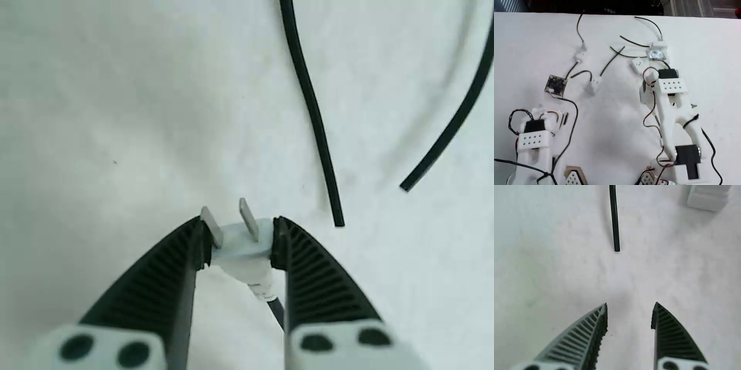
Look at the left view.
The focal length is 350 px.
How far does pixel column 121, row 29 sit from the small white moulded-plastic two-prong plug at column 241, row 245?
Answer: Approximately 102 mm.
what depth is the small white moulded-plastic two-prong plug at column 241, row 245 at
Answer: Approximately 127 mm.
Work out how far pixel column 117, row 278 is from the camera's viewpoint.
Answer: Approximately 193 mm.
Compute the depth of pixel column 82, row 260 in camera coordinates.
Answer: Approximately 189 mm.
Camera-to-pixel column 121, row 29 range?
Answer: Approximately 146 mm.
Say the depth of the white matte worktop at column 99, row 99.
Answer: Approximately 157 mm.
Report the depth value at pixel column 199, row 323.
Answer: Approximately 205 mm.
What's the depth to pixel column 134, row 116?
Answer: Approximately 160 mm.
